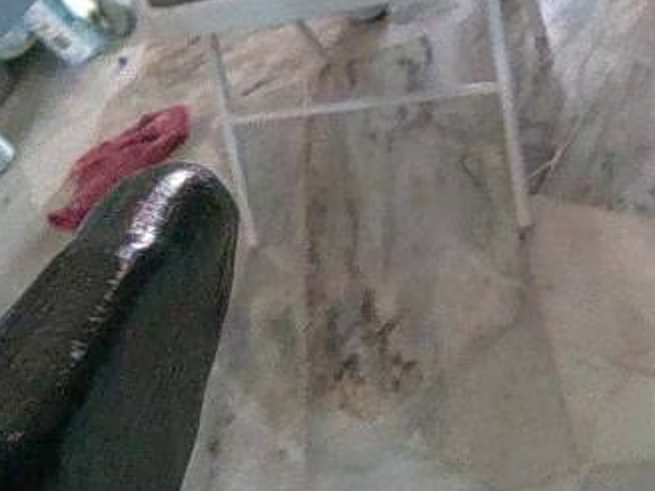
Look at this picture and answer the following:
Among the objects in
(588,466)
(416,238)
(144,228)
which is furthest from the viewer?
(416,238)

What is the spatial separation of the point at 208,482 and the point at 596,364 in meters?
0.468

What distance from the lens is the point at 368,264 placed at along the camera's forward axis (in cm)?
109.8

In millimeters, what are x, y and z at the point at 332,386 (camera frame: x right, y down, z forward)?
(9, 168, 1005)

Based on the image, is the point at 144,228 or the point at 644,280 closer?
the point at 144,228

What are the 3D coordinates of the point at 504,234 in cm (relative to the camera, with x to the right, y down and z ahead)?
(22.9, -1.4, 103.2)

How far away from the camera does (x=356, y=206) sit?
1174 mm

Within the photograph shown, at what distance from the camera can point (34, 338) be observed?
0.228 feet

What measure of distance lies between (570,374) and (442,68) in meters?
0.600

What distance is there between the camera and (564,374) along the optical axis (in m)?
0.883

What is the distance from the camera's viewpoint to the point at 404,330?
1.008m

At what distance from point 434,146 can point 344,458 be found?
1.565 ft

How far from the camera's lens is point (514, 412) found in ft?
2.895

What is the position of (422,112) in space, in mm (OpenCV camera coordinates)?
(148, -208, 1244)

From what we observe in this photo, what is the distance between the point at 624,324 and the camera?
0.885m

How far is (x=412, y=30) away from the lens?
4.542 feet

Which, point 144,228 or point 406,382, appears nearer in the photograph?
point 144,228

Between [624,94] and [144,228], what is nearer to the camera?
[144,228]

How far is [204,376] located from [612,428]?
81.0cm

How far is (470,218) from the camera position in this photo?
3.520 ft

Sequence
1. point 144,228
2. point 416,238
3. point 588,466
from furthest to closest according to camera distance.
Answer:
point 416,238 > point 588,466 > point 144,228

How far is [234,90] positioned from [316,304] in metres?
0.549

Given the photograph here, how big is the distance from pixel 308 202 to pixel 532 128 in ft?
1.142
